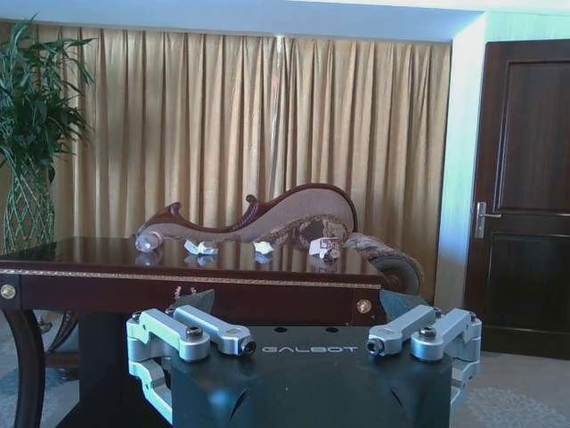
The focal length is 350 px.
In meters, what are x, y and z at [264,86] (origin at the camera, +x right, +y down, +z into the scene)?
(-0.157, -1.154, 3.094)

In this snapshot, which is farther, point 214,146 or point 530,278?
point 214,146

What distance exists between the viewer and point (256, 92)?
3092 mm

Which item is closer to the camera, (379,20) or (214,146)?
(379,20)

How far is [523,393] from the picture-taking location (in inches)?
73.36

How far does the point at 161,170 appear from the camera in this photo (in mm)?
3171

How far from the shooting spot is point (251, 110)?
3.110 m

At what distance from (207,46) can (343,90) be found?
4.155ft

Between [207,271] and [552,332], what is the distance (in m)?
2.404

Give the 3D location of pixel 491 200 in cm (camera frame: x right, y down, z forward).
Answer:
(137.6, -10.2, 227.5)

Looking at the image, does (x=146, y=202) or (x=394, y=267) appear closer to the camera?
(x=394, y=267)

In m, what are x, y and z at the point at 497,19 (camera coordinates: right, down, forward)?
(1.397, -1.274, 2.241)

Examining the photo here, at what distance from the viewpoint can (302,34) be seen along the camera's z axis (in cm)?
303.5

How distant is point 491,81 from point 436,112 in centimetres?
94.4

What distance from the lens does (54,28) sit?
3023 millimetres

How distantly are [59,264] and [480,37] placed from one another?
2726mm

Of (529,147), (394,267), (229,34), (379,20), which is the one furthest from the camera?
(229,34)

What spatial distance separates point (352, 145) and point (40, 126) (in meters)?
2.467

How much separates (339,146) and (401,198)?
2.433ft

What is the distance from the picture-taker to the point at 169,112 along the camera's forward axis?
3.108 metres

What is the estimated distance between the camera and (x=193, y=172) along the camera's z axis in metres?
3.146

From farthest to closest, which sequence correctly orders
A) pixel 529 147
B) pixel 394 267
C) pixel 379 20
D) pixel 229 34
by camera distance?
pixel 229 34 → pixel 379 20 → pixel 529 147 → pixel 394 267

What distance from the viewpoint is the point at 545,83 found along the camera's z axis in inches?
86.00
